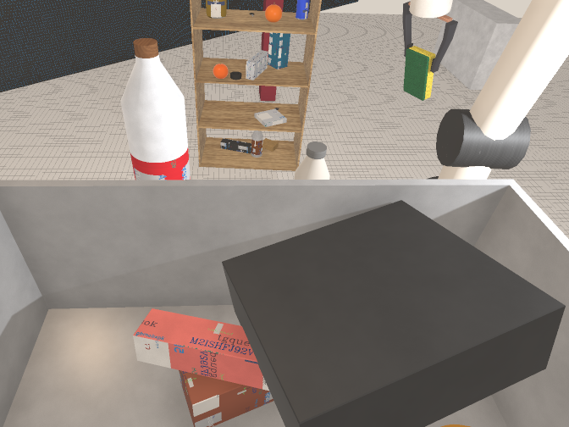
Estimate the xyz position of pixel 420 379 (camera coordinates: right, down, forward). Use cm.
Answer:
(9.5, 11.6, 29.0)

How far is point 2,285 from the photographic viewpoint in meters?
0.42

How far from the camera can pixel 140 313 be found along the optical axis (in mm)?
550

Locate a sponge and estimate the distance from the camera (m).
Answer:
[418, 73], 0.971 m

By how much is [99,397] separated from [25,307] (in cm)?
14.6

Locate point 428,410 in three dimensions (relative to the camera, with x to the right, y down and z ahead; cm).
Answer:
(10.9, 15.0, 31.5)

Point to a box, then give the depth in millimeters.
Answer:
(387, 321), 324 millimeters

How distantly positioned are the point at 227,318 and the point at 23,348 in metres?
0.26

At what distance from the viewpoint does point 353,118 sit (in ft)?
8.54

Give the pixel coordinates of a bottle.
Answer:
[155, 118]

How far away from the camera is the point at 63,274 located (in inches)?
19.61

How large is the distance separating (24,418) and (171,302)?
0.21 m

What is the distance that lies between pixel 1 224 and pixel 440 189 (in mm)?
499

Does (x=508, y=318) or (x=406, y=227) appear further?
(x=406, y=227)

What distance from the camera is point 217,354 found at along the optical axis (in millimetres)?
392

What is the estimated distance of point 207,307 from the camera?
1.873 feet

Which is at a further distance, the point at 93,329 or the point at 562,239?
the point at 93,329

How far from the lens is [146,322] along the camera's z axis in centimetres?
42.0

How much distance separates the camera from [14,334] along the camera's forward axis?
1.472 feet
